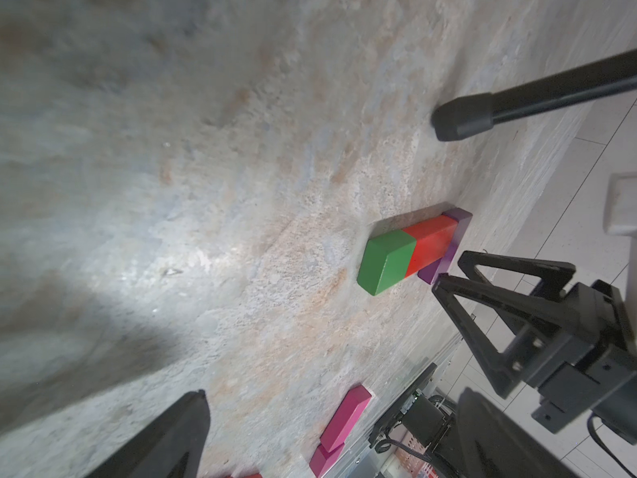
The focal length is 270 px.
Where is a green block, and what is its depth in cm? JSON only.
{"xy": [389, 251], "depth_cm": 14.6}
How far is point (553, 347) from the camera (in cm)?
16.8
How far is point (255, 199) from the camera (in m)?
0.090
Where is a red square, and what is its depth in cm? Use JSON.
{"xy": [434, 232], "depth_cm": 17.9}
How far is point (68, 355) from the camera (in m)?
0.073
